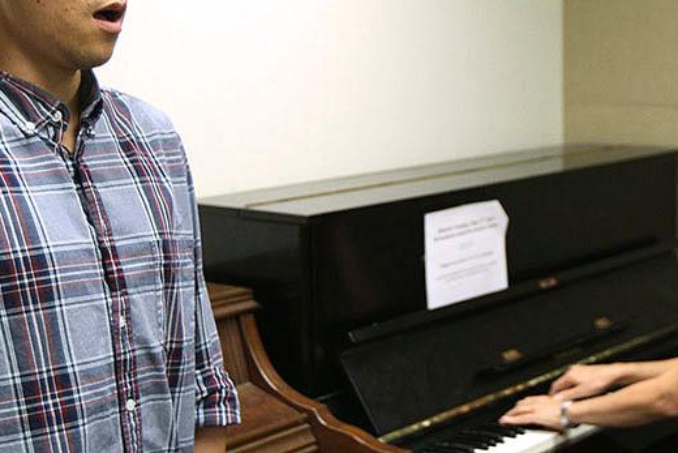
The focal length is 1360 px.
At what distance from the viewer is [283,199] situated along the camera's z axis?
126 inches

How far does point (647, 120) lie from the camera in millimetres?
4292

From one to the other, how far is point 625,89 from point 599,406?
1.54m

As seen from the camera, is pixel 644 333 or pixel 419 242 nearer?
pixel 419 242

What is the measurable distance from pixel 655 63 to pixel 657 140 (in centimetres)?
24

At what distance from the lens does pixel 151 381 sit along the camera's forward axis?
57.4 inches

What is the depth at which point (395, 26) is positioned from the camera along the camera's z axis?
3775 mm

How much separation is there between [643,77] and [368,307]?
1.61 m

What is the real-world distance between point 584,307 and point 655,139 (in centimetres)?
84

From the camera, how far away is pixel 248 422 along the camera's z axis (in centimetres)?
275

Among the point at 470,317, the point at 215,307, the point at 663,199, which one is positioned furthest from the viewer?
the point at 663,199

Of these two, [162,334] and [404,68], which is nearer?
[162,334]

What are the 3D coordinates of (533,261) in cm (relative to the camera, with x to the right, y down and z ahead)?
(52, 9, 360)

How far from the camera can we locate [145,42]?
10.1 feet

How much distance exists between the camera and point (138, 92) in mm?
3067

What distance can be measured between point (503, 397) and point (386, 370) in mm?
360

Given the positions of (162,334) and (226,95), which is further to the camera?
(226,95)

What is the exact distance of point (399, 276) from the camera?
125 inches

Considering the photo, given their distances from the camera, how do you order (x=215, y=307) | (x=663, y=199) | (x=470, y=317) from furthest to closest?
(x=663, y=199)
(x=470, y=317)
(x=215, y=307)

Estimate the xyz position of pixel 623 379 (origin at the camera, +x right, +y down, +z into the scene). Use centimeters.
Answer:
(67, 36, 319)

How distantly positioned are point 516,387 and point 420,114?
0.93 metres

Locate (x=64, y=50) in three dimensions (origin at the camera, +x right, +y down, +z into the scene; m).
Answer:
(-0.28, -0.18, 1.37)

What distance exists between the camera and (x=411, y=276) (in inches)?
126
